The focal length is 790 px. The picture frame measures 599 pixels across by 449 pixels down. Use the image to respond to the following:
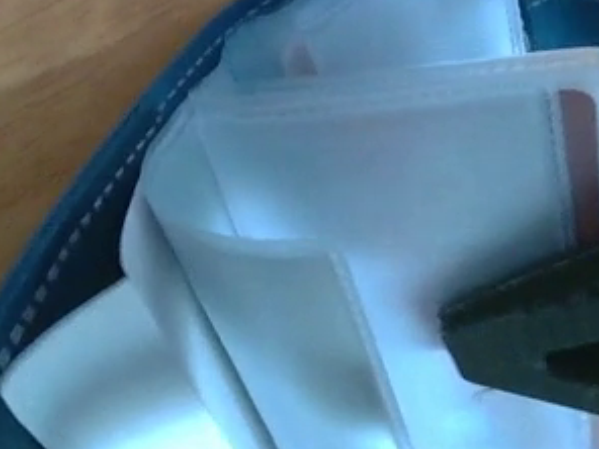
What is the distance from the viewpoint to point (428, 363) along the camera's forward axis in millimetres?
134

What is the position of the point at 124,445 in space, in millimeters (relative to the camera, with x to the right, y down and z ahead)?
(-23, 29, 105)

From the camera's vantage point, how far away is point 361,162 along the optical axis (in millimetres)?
112

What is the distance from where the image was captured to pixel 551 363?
4.71 inches

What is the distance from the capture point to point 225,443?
0.110 meters

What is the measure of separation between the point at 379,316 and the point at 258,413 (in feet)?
0.086

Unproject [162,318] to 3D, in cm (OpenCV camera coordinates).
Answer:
(-1.8, 1.2, 10.4)

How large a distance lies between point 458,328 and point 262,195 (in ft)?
0.118

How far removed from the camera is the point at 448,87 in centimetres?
10.1

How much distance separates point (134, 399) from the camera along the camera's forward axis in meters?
0.104

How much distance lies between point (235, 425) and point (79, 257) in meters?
0.032

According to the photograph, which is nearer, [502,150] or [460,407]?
[502,150]

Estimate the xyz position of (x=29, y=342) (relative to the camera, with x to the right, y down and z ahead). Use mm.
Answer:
(-35, 15, 102)

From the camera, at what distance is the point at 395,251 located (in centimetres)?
12.0

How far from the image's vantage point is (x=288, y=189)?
119 mm

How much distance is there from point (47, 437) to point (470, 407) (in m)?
0.076

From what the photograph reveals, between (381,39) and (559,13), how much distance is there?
6.5cm

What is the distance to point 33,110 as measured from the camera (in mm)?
107

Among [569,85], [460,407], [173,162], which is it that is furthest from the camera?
[460,407]

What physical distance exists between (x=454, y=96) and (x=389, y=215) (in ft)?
0.074

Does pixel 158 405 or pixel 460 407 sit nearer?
pixel 158 405

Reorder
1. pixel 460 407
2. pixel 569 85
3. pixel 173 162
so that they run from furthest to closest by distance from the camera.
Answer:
pixel 460 407 > pixel 173 162 > pixel 569 85
